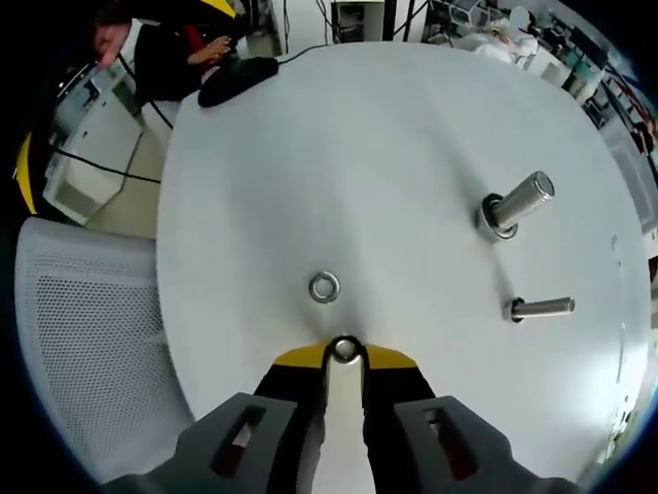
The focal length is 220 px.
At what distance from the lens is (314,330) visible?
0.124 m

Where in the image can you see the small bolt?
(540,306)

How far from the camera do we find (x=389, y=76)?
185 mm

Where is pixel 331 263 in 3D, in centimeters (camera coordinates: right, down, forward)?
(-0.3, 0.8, 13.4)

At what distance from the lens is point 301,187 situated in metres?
0.149

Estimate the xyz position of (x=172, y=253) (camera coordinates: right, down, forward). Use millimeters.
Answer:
(-135, 2, 143)

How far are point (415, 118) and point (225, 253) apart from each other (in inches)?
7.70

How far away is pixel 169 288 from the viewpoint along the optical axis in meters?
0.136

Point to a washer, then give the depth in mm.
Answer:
[348,348], 119 mm

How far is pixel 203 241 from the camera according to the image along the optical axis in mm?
144

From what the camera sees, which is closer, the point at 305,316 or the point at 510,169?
the point at 305,316

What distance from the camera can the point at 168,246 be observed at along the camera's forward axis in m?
0.145

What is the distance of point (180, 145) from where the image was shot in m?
0.177

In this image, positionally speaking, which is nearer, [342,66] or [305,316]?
[305,316]

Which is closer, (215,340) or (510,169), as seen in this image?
(215,340)

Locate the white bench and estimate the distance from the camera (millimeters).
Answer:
[339, 153], 156 millimeters

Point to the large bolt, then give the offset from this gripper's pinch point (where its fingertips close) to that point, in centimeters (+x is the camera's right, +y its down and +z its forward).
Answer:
(512, 206), offset (10.1, -8.9, -2.8)

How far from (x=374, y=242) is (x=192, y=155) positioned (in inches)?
7.60

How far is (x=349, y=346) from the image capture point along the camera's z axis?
0.390ft

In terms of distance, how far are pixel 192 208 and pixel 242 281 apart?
0.082 metres
